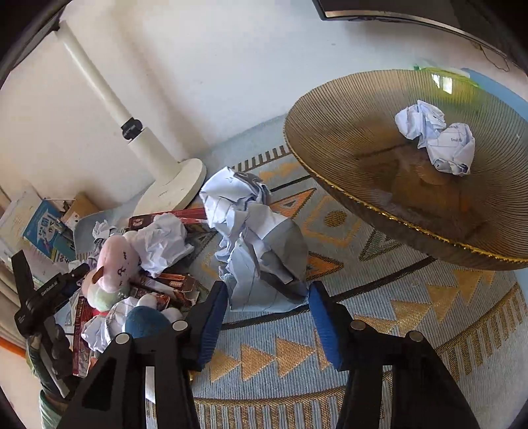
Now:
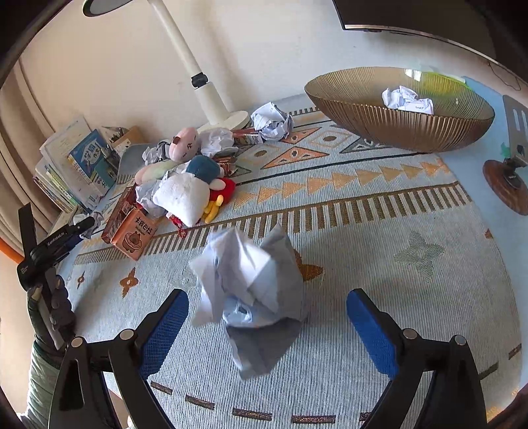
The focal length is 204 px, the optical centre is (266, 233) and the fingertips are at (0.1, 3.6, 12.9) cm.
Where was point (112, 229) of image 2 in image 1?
[80, 366]
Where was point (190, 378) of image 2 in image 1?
out of view
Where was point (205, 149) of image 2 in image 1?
[146, 265]
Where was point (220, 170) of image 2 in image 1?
[174, 316]
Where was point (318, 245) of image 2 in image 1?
out of view
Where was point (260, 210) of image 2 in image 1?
[250, 394]
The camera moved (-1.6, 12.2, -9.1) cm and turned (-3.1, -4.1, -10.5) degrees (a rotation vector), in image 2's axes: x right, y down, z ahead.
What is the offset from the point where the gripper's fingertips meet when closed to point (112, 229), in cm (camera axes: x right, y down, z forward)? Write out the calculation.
Same point in image 1: (80, 366)
Lens distortion: too large to triangulate
Depth by eye ≈ 24.8 cm
Right of the camera ≈ -23.6 cm
Down from the camera ≈ -0.7 cm
Offset = (right, down, depth) − fingertips = (-23.6, -0.7, 24.8) − (0.1, 3.6, 12.9) = (-23.7, -4.3, 11.9) cm
Is that point where the fingertips would close? no
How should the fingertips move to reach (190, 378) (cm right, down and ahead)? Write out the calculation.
Same point in image 1: out of view, so can't triangulate
Depth by eye ≈ 11.8 cm
Right of the camera ≈ -5.7 cm
Down from the camera ≈ 10.9 cm
Offset = (right, down, depth) − fingertips = (-5.7, 10.9, 11.8) − (0.1, 3.6, 12.9) = (-5.8, 7.3, -1.1) cm
Is that point where the fingertips would close? no
